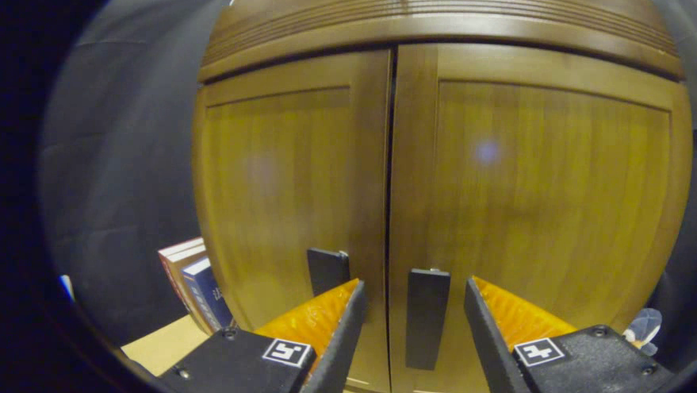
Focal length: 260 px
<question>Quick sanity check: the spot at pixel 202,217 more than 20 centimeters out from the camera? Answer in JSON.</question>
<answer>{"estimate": true}</answer>
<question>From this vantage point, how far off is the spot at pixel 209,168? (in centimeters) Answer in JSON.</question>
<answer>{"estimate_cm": 28.2}</answer>
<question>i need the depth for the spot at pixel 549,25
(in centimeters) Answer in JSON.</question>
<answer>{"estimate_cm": 9.5}</answer>
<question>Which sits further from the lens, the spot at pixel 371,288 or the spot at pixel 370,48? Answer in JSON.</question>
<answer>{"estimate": "spot at pixel 371,288"}</answer>
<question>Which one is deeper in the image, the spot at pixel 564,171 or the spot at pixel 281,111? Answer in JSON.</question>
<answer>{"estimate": "spot at pixel 281,111"}</answer>
